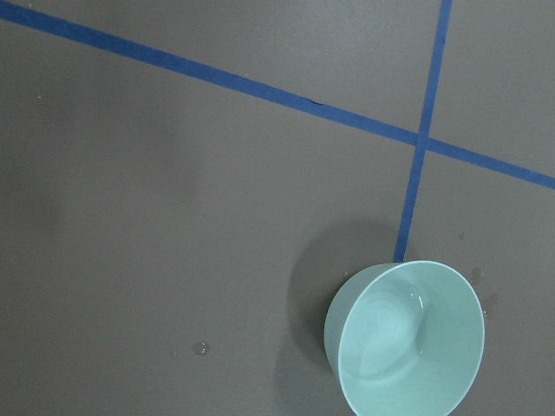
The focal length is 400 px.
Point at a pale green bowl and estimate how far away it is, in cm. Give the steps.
Pixel: (403, 331)
Endpoints: (324, 338), (484, 338)
Size in the image = 484 - 324 = 160 px
Real size ≈ 11.7 cm
Distance from the camera = focal length × real size / size in the image = 400 × 11.7 / 160 = 29.2 cm
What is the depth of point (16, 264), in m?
0.231
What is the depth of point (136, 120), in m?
0.248
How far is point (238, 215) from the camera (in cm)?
27.2
